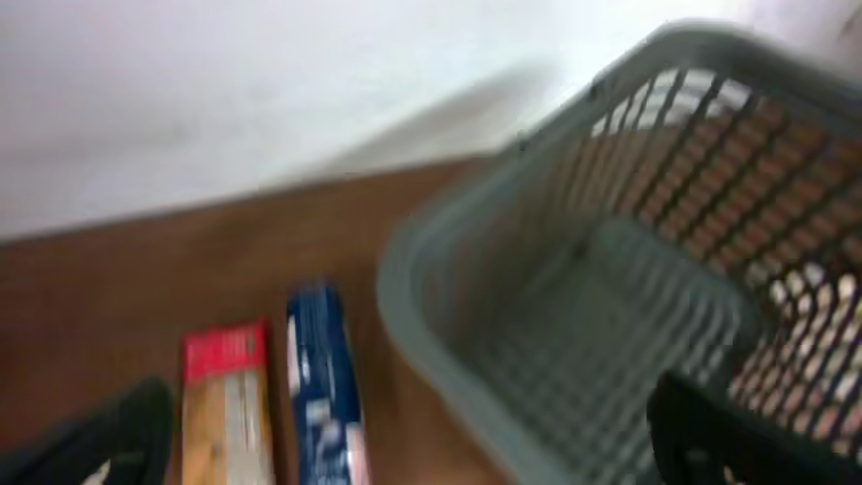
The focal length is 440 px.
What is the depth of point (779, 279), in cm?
48.7
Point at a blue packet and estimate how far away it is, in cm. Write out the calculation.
Position in the image: (321, 381)
Endpoints: (290, 391), (354, 383)
Size in pixels = √((354 - 290)² + (391 - 383)²) = 64 px
Real size ≈ 6.4 cm
Distance = focal length × real size / size in pixels = 440 × 6.4 / 64 = 44.0 cm
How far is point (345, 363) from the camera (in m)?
0.452
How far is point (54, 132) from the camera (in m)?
0.490
